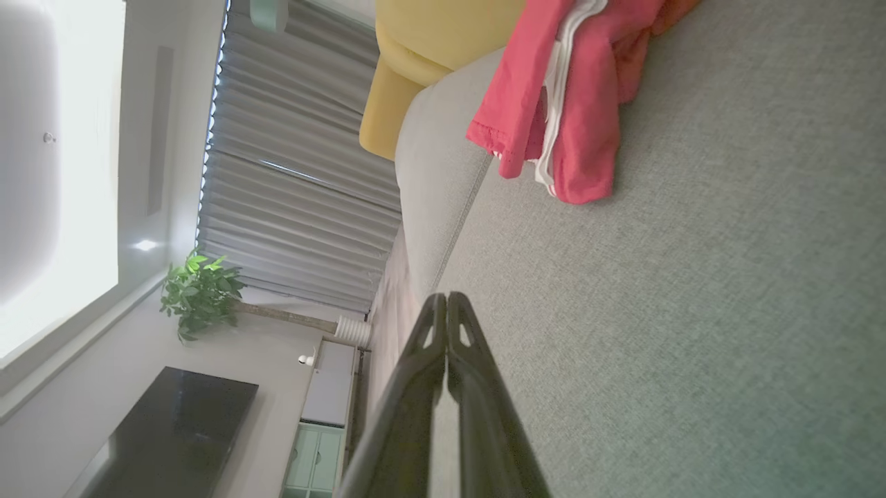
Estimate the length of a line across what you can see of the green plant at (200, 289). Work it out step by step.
Actual size ≈ 65.6 cm
Edge pixels: (183, 265), (223, 323)
Size in the image = √((223 − 183)² + (323 − 265)²) = 70 px
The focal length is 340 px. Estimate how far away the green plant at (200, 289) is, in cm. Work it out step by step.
Depth = focal length × actual size / size in the image = 340 × 65.6 / 70 = 318.6 cm
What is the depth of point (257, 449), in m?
2.370
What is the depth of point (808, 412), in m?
0.098
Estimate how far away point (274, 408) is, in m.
2.705
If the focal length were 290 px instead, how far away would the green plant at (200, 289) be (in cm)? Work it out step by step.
Depth = focal length × actual size / size in the image = 290 × 65.6 / 70 = 271.8 cm
